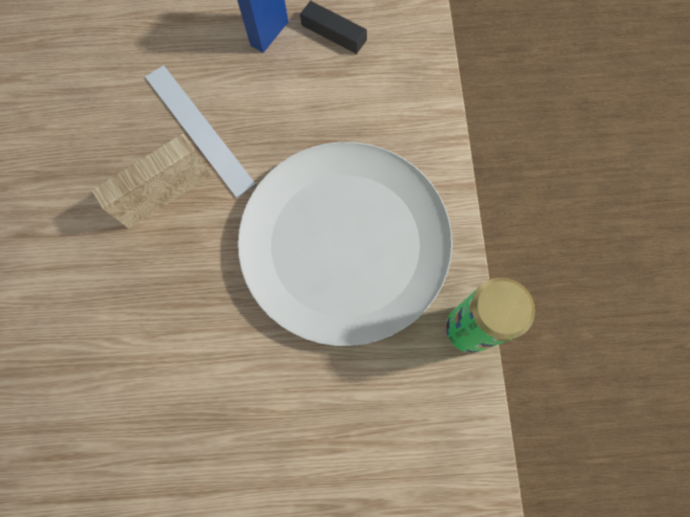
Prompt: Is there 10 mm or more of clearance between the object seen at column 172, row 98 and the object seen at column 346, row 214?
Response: Yes

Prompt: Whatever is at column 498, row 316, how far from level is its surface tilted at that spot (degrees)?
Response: 0°

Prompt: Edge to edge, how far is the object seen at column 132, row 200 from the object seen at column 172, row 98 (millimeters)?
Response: 8 mm

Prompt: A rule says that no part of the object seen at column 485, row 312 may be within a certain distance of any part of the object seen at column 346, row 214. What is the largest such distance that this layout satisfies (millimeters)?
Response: 22 mm

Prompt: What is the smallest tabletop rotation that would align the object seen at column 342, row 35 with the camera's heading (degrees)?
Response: 54°

